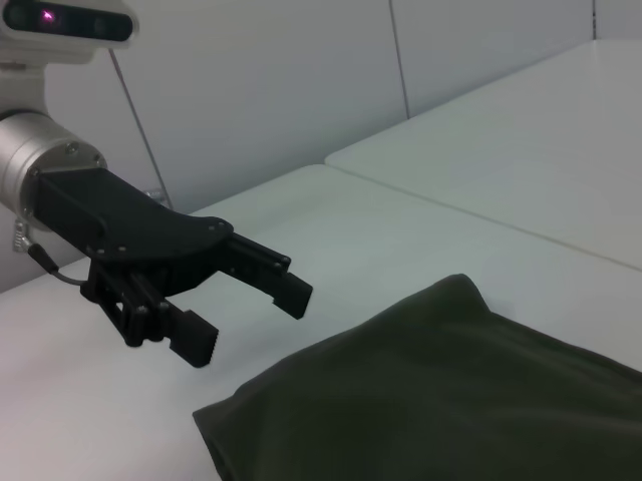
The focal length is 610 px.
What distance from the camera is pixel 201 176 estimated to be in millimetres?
814

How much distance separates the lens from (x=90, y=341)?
1.829ft

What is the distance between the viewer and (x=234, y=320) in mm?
530

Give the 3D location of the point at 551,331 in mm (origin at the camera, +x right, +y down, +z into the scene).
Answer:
(154, 61, 421)

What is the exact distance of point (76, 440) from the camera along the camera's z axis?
0.436 m

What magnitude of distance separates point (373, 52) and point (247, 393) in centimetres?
60.8

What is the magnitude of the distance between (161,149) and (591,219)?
1.679 feet

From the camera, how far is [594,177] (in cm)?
61.2

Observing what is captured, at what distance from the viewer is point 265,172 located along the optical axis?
860 millimetres

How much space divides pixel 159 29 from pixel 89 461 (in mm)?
511

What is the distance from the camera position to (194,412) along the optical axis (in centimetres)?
43.2

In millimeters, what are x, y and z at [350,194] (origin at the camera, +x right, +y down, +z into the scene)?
(28, -57, 727)

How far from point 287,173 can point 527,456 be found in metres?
0.608

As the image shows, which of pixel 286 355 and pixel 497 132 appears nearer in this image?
pixel 286 355

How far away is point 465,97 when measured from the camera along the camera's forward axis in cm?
96.3

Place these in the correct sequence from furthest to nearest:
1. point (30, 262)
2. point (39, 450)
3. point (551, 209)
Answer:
point (30, 262) → point (551, 209) → point (39, 450)

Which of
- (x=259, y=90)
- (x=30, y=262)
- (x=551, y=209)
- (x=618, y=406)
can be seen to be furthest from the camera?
(x=259, y=90)

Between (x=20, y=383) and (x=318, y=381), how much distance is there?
0.881 feet

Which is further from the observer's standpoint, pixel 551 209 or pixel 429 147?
pixel 429 147

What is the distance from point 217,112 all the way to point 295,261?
11.50 inches

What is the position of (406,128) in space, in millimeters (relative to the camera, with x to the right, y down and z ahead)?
(118, -168, 901)

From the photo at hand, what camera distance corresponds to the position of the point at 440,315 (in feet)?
1.526
